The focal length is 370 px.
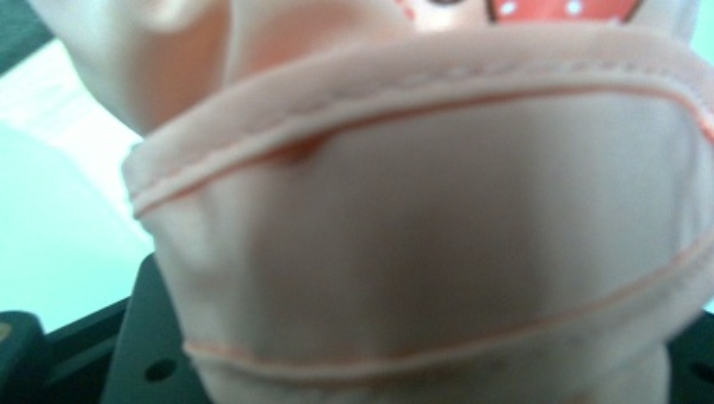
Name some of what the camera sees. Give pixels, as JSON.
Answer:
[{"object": "pink glove", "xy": [421, 253]}]

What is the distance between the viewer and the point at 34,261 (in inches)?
9.61

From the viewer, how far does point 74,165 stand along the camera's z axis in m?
0.262

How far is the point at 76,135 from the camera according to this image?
10.57 inches

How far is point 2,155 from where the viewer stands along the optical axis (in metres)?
0.263

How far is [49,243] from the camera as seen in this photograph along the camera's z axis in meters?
0.248

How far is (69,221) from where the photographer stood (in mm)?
253

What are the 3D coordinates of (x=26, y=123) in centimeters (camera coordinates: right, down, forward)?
(-24.6, -5.9, 27.0)

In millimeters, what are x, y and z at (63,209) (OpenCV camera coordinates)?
(-207, 5, 255)

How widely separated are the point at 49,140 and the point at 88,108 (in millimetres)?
35

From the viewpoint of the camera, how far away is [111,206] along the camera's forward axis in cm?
25.4

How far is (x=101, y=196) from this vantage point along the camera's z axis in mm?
256
